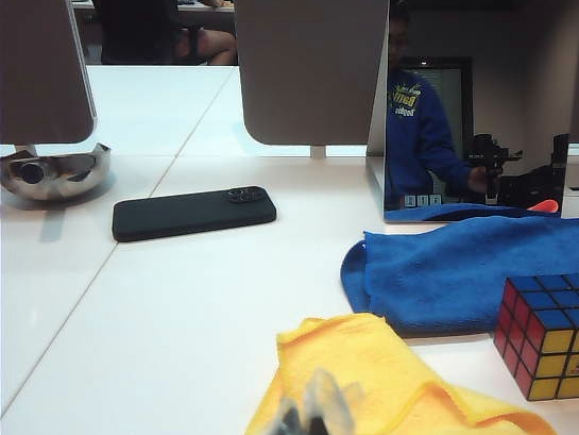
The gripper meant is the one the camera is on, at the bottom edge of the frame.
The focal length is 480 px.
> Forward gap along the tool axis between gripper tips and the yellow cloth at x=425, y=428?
4.3 inches.
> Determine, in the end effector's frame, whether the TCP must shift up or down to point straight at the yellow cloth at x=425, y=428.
Down.
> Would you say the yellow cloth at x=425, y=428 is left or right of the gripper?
Right.
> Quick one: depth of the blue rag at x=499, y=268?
17.0 inches.
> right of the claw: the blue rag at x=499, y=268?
Yes.
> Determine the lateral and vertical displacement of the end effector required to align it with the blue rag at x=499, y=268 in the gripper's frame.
Right 5.6 inches / down 6.1 inches.
